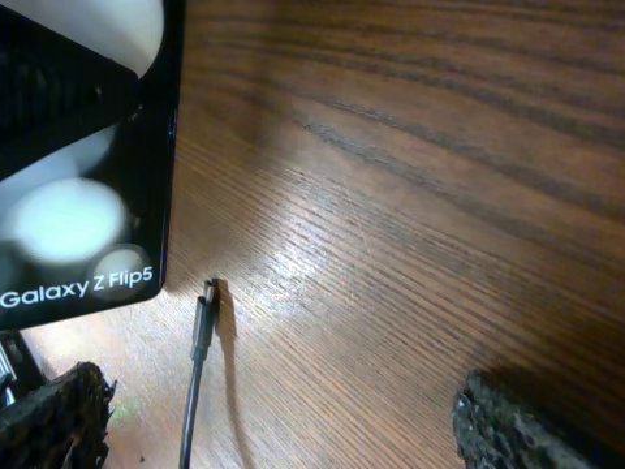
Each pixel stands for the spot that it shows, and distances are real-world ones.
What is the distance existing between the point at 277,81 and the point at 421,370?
92mm

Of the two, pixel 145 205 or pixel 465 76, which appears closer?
pixel 465 76

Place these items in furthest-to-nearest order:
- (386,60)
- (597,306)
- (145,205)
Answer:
(145,205), (386,60), (597,306)

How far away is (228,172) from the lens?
152mm

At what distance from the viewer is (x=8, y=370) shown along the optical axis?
0.429m

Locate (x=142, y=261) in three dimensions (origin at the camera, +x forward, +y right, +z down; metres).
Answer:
(0.187, -0.077, 0.012)

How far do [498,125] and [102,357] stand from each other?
0.281 meters

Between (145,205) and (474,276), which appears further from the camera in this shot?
(145,205)

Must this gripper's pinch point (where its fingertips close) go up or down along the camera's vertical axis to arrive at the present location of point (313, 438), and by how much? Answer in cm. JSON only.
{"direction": "down", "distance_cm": 3.4}

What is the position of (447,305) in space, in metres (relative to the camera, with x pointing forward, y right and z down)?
(0.102, 0.032, 0.017)

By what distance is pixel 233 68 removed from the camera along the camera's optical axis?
14.1 cm

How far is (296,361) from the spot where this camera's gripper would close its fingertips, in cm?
4.8

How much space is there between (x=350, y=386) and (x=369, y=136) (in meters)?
0.073

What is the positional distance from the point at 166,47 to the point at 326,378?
0.437ft

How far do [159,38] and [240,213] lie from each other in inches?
2.89

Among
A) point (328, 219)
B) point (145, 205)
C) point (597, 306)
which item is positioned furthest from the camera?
point (145, 205)

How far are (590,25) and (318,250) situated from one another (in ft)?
0.265

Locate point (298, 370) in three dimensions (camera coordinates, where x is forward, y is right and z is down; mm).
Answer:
(141, -5, 46)

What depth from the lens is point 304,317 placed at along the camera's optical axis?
136 millimetres

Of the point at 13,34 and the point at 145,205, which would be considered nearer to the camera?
the point at 13,34

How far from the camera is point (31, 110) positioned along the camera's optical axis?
124 millimetres

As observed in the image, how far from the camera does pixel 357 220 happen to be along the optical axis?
116 mm

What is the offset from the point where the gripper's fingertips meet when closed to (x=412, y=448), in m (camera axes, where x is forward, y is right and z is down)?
(0.021, 0.033, 0.023)

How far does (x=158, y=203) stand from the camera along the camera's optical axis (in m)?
0.181

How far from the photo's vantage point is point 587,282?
82 mm

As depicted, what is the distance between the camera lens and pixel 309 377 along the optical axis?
0.454ft

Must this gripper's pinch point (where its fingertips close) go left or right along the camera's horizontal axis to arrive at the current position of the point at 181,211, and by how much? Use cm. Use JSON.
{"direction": "left", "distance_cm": 5.0}
